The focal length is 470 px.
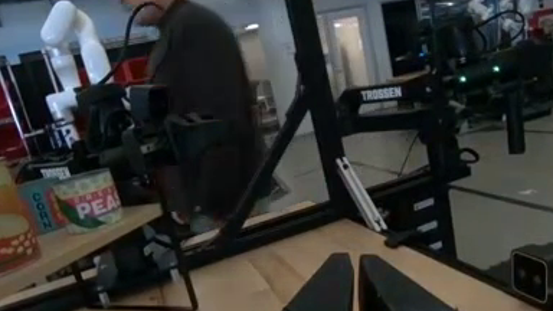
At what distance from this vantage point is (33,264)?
17.70 inches

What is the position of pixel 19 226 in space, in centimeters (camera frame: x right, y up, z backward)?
(-23.8, -6.7, -45.1)

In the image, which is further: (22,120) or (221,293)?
(22,120)

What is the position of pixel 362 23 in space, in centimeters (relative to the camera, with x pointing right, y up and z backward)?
(91.4, 138.2, -499.3)

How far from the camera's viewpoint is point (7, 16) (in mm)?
4858

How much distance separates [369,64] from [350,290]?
514.3 cm

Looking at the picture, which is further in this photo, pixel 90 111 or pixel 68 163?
pixel 68 163

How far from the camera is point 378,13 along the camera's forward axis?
498.5 centimetres

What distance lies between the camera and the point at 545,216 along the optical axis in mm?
2632

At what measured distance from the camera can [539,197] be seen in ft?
9.511

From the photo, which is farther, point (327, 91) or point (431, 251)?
point (327, 91)

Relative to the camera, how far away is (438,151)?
885 mm

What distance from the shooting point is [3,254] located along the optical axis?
1.434 ft

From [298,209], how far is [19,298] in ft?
1.594

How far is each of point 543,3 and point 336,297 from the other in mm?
5412

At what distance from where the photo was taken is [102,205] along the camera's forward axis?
56.4 cm

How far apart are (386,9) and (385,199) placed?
14.887ft
